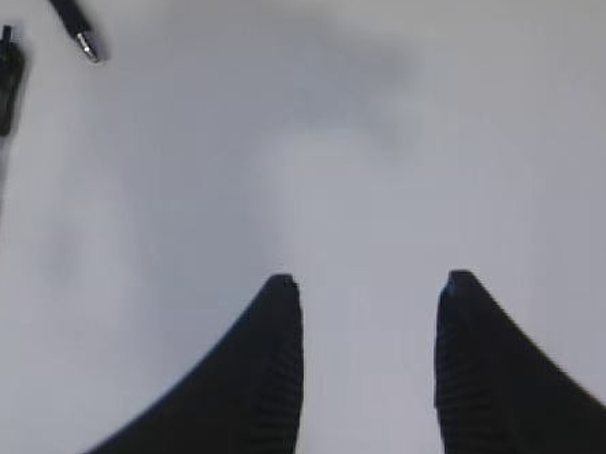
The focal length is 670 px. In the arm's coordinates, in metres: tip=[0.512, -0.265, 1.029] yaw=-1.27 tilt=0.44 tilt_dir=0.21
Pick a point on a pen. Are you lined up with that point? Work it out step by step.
Pen: pixel (7, 60)
Going straight down, the gripper lands at: (341, 203)
Error right in the picture ≈ -0.171 m
Error up in the picture ≈ 0.075 m
Picture right, in the arm's axes = (cos(yaw), sin(yaw)) = (cos(-1.27), sin(-1.27)) = (0.296, -0.955)
Picture up, in the arm's axes = (-sin(yaw), cos(yaw)) = (0.955, 0.296)
Move = error right · picture right + error up · picture up = -0.171 · (0.296, -0.955) + 0.075 · (0.955, 0.296) = (0.021, 0.186) m
New position = tip + move = (0.512, -0.265) + (0.021, 0.186) = (0.533, -0.079) m
Distance to move = √(0.021² + 0.186²) = 0.187 m
Lined up (within 0.02 m)? 0.187 ≥ 0.02, so no
